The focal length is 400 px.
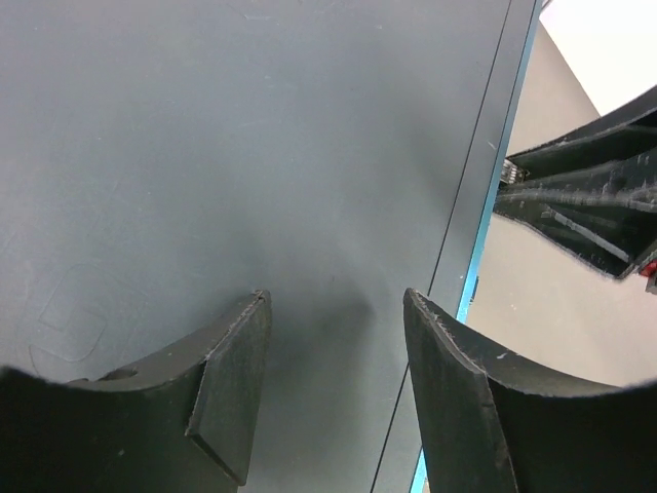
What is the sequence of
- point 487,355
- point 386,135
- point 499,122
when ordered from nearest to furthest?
point 487,355 → point 386,135 → point 499,122

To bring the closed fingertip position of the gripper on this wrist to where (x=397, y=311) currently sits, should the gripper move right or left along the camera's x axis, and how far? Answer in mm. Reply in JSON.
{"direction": "right", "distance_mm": 26}

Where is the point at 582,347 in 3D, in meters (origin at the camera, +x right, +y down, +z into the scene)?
(0.340, 0.137, 0.543)

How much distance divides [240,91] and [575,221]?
6.60 inches

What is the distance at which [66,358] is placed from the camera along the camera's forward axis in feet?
0.436

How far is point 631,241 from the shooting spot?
0.594 ft

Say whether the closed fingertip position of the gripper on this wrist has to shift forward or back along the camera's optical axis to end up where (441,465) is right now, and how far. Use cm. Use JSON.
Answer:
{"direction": "back", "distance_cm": 5.3}

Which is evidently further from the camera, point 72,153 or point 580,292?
point 580,292

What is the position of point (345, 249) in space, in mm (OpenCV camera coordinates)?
(5, 1, 169)

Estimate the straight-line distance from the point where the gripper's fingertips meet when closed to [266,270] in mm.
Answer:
31

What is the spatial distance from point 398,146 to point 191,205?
3.82 inches

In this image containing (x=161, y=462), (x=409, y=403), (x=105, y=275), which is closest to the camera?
(x=161, y=462)

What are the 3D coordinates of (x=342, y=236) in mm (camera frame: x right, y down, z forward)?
(4, -4, 170)

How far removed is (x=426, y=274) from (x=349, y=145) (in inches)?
2.65

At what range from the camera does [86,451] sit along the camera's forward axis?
48 millimetres

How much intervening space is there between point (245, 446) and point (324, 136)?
0.414ft

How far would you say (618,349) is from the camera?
556mm

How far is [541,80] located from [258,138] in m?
0.669

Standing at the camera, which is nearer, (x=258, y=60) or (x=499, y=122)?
(x=258, y=60)

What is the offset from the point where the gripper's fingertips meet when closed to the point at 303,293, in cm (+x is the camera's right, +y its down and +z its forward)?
(-1.3, -0.1, 1.1)

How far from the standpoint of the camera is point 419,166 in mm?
189

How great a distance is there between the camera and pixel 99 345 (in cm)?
13.6

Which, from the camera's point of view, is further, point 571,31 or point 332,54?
point 571,31

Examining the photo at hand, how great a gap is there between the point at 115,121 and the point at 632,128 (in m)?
0.211

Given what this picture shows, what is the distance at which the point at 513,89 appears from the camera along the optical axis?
0.711 ft

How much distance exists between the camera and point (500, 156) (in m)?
0.204

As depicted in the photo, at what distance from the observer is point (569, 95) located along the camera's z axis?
0.673m
